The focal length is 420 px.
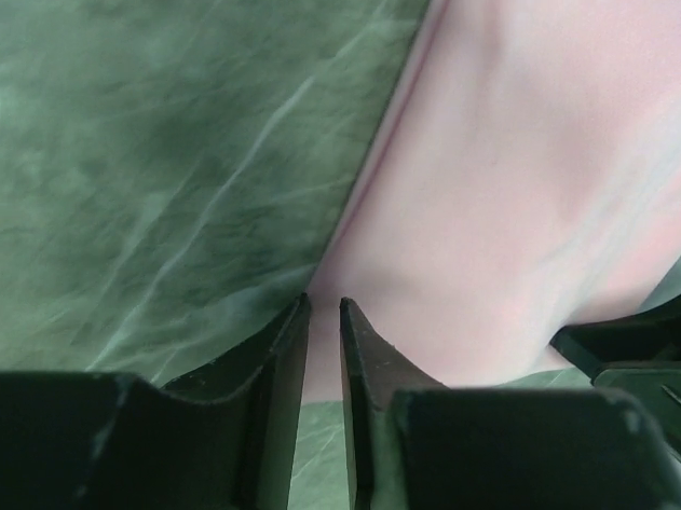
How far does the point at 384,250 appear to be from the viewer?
15.5 cm

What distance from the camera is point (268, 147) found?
11.7 cm

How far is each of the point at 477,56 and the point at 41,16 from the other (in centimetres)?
11.3

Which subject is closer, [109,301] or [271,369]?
[271,369]

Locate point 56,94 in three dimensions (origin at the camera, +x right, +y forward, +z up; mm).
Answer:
(-61, 89, 34)

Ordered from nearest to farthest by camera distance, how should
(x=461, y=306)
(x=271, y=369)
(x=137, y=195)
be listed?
(x=271, y=369), (x=137, y=195), (x=461, y=306)

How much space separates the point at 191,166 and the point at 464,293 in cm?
13.0

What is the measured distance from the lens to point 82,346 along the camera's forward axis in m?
0.123

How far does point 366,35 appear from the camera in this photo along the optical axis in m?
0.113

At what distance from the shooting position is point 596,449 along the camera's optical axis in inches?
1.21

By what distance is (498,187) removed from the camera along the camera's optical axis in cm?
16.5

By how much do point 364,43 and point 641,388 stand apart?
22.1cm

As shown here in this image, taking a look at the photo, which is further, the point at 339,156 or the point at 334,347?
the point at 334,347

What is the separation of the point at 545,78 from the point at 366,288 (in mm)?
98

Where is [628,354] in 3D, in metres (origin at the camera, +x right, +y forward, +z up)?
(0.177, 0.257, -0.061)

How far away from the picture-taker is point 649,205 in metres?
0.211

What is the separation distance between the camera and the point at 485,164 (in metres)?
0.156

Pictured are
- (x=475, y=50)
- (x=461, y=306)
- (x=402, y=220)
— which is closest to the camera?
(x=475, y=50)

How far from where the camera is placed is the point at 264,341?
0.099m

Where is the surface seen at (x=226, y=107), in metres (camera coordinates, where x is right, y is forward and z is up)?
(-0.029, 0.106, 0.037)

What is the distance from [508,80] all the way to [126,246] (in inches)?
5.09

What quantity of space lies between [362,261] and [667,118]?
0.465 feet

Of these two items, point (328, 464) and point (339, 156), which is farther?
point (328, 464)
